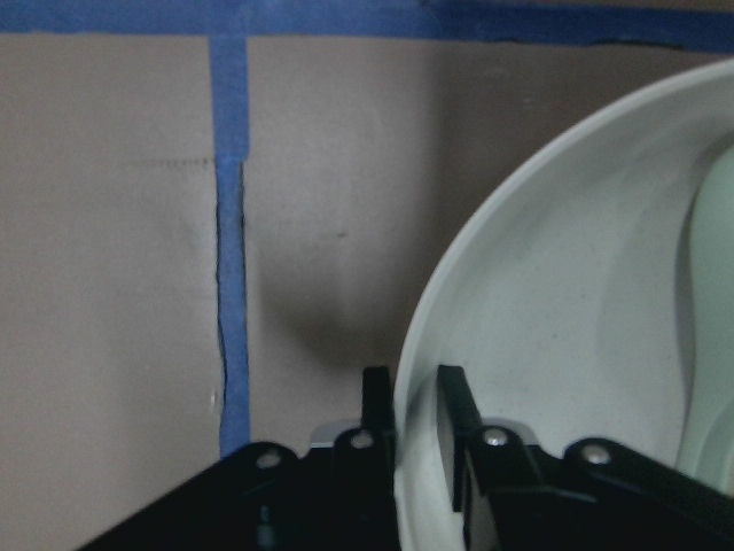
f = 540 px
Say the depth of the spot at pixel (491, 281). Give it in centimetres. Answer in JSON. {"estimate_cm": 15.5}
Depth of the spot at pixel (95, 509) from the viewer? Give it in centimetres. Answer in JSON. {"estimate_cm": 18.4}
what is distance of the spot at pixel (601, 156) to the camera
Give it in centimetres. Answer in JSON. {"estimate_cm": 14.2}
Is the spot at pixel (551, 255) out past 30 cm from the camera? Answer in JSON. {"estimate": false}
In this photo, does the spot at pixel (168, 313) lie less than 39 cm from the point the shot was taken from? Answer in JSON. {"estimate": true}
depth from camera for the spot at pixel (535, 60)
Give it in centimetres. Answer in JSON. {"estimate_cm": 14.3}
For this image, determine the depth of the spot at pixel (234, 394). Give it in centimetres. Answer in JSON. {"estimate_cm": 17.1}
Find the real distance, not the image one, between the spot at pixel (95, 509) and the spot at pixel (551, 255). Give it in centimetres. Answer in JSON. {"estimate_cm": 17.3}
